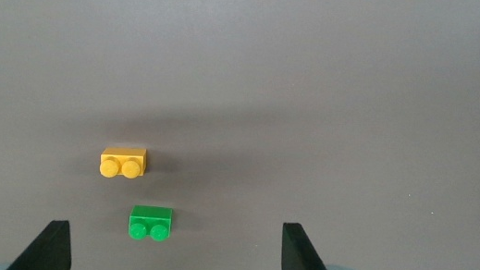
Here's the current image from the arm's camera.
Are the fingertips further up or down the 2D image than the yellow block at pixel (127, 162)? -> Down
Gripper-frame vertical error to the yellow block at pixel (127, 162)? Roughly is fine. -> Down by 0.07 metres
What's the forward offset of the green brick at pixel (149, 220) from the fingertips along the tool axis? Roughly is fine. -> 0.36 metres
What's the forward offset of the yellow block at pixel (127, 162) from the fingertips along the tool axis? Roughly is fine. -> 0.35 metres
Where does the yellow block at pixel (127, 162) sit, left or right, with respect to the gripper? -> Left
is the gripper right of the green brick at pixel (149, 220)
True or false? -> True
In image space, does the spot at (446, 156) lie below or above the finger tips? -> Above
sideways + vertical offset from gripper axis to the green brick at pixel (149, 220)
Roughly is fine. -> Left by 0.07 metres, then down by 0.16 metres
